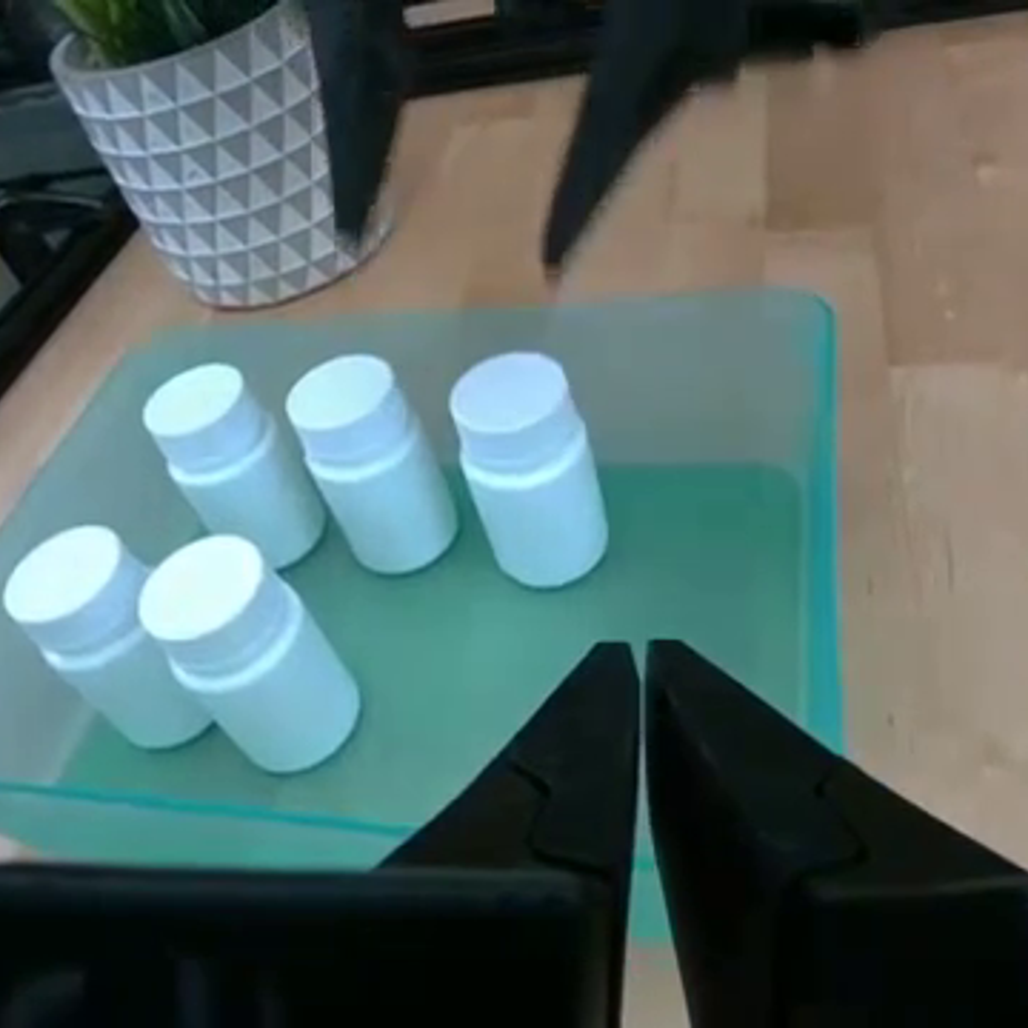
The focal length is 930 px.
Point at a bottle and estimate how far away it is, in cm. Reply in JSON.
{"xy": [252, 658], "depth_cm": 24.7}
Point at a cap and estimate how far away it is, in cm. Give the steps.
Pixel: (75, 581)
Edges: (33, 638), (124, 548)
Span in pixels = √((124 − 33)² + (638 − 548)²) = 128 px
Physical span ≈ 3.4 cm
Distance = focal length × physical span / span in pixels = 930 × 3.4 / 128 = 24.7 cm
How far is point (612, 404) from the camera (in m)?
0.32
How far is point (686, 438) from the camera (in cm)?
32.7
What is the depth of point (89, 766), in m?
0.30
